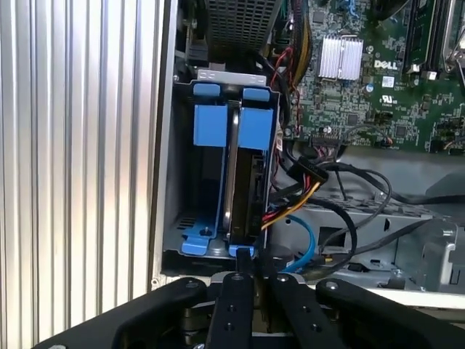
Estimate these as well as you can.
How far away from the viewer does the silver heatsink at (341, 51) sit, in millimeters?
311 mm

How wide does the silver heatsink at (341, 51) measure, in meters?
0.044 m

